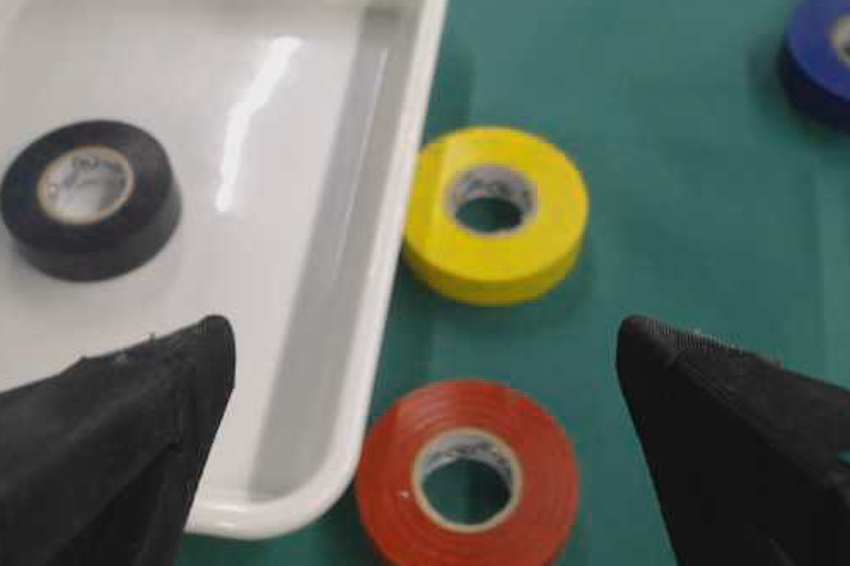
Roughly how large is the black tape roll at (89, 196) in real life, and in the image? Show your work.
Physical span ≈ 6.4 cm
Edges: (9, 228), (171, 174)
Apparent span = √((171 - 9)² + (228 - 174)²) = 171 px
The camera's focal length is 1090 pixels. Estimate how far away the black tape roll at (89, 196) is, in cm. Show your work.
Depth = focal length × physical span / apparent span = 1090 × 6.4 / 171 = 40.8 cm
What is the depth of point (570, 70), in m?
0.480
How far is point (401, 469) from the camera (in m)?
0.360
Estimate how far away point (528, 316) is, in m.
0.412
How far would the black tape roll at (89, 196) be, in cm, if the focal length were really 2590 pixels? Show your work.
Depth = focal length × physical span / apparent span = 2590 × 6.4 / 171 = 96.9 cm
